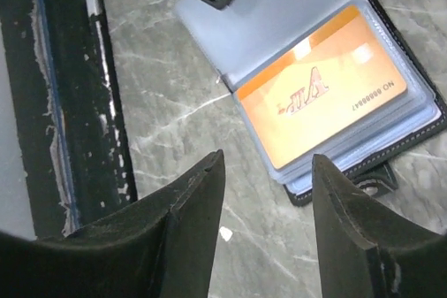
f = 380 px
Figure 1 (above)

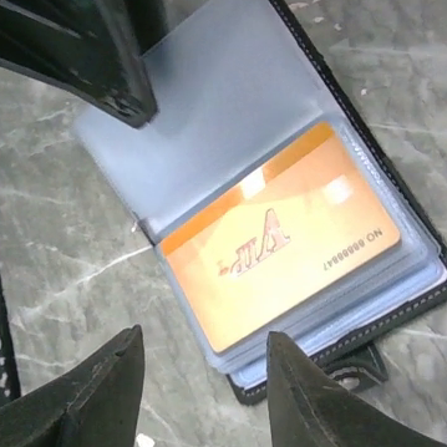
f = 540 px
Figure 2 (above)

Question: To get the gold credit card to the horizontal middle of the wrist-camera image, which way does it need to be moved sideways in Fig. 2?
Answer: Left

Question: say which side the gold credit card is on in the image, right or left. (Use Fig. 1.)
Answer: Right

